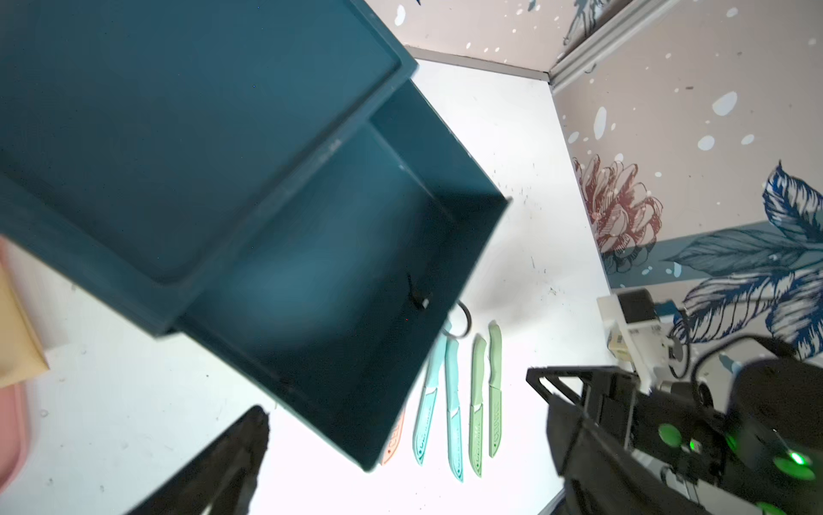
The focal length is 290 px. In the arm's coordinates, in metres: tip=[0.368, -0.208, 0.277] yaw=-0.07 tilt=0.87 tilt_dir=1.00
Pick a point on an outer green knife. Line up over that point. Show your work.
Outer green knife: at (495, 338)
Going straight down, the gripper lands at: (326, 376)
Offset right in the picture ≈ 0.303 m
Offset up in the picture ≈ 0.018 m
Picture right, in the arm's axes = (cos(yaw), sin(yaw)) = (cos(-0.07), sin(-0.07)) = (0.998, -0.070)
Picture up, in the arm's axes = (-sin(yaw), cos(yaw)) = (0.070, 0.998)
Move = offset right × picture right + offset up × picture up = 0.303 × (0.998, -0.070) + 0.018 × (0.070, 0.998) = (0.304, -0.003) m
Target = tip + move = (0.368, -0.208) + (0.304, -0.003) = (0.672, -0.211) m
Distance to move = √(0.304² + (-0.003)²) = 0.304 m
Lined up to begin with (within 0.02 m)? 0.304 ≥ 0.02, so no
